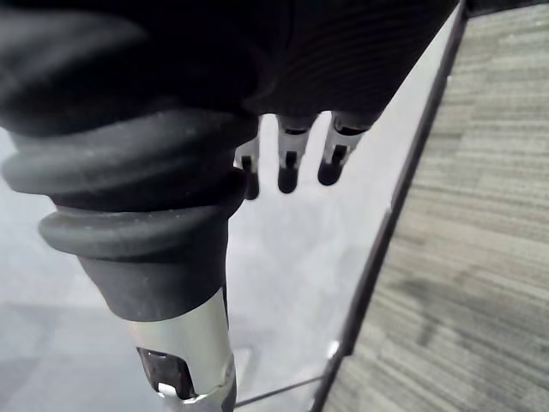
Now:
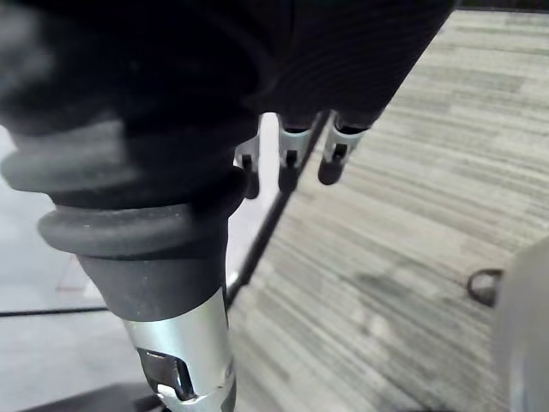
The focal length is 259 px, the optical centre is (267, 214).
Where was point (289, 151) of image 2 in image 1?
on the gripper
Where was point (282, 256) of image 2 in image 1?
[393, 317]
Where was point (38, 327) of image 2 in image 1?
out of view
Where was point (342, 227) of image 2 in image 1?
[478, 278]
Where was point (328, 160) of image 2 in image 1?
on the gripper
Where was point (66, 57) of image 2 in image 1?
on the gripper
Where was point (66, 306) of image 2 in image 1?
out of view
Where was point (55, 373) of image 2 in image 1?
out of view
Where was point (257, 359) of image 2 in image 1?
out of view
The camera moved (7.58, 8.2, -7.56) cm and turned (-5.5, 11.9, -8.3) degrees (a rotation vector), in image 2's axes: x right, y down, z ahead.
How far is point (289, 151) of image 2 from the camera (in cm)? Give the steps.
Same point in image 1: it moves with the camera, so can't triangulate
Depth ~ 13.6 cm
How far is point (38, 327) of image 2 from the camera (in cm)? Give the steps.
Same point in image 1: out of view, so can't triangulate
Depth ~ 39.2 cm
